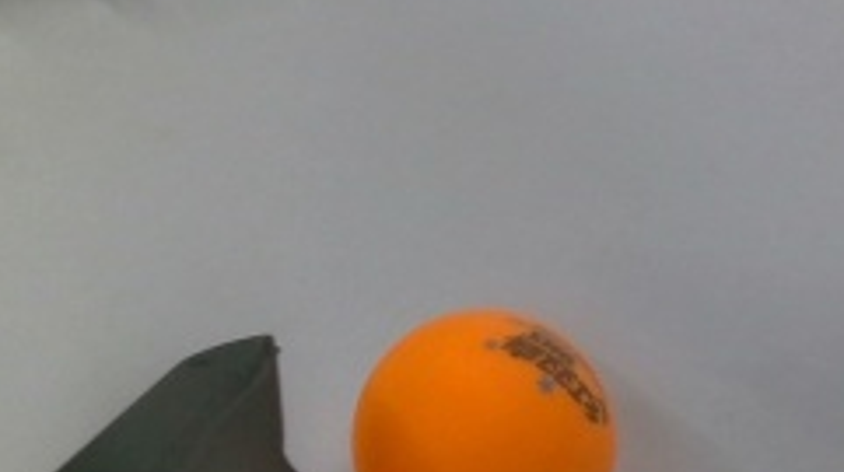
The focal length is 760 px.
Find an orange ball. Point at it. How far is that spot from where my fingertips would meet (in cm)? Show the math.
Where the fingertips would meet: pixel (563, 371), depth ≈ 11.2 cm
Orange ball: pixel (485, 442), depth ≈ 10.5 cm
Ahead = object depth - fingertip depth = 10.5 - 11.2 = -0.7 cm
Right of the fingertips ≈ -1.1 cm
Down from the fingertips ≈ 0.9 cm
Distance = √(ahead² + right² + down²) = √((-0.7)² + (-1.1)² + 0.9²) = 1.6 cm
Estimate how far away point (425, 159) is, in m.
0.198
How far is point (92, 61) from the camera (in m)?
0.247
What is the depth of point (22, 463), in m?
0.150
